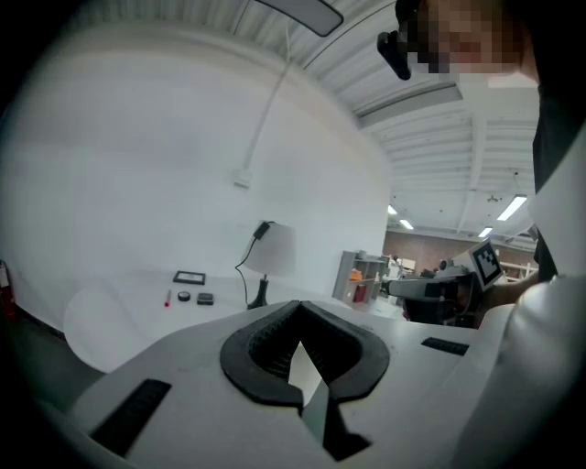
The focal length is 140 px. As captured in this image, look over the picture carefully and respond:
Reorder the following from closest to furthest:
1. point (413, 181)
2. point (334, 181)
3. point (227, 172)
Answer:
point (227, 172)
point (334, 181)
point (413, 181)

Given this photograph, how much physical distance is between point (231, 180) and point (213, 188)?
103 millimetres

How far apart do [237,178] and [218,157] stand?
0.159 m

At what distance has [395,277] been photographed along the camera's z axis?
3.436 metres

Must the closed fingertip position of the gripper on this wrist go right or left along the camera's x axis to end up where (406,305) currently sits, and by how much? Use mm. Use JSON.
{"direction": "right", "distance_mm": 158}

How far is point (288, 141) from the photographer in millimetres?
846

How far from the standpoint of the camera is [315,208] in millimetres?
1051

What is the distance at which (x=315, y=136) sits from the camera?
96.1 centimetres

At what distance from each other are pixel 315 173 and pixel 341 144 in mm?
497

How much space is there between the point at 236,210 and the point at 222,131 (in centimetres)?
46.3

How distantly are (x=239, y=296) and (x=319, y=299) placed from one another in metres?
0.457

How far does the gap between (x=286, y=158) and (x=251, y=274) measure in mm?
789

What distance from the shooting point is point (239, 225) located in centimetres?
75.9

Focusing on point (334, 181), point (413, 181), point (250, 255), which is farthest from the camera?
point (413, 181)

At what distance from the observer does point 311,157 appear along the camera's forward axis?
96.8cm

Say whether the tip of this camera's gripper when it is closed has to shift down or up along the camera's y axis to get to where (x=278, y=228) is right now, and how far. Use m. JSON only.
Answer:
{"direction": "up", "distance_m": 0.073}

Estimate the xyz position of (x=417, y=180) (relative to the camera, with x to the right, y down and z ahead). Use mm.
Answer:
(2414, -1058, 2103)

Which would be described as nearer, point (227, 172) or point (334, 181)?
point (227, 172)

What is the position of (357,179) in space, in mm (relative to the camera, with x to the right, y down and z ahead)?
(646, -570, 1322)

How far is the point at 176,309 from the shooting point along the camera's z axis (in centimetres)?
35.7

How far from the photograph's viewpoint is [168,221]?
0.545 m

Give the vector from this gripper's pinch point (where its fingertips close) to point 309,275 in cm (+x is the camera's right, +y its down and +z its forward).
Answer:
(10.2, 28.4, 99.7)

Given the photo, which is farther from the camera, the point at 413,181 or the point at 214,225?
the point at 413,181

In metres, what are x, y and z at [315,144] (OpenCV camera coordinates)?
(0.155, -0.711, 0.971)

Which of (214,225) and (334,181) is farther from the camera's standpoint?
(334,181)

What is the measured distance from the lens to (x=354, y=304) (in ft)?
5.049

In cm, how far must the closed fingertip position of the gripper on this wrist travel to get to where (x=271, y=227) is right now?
36.5
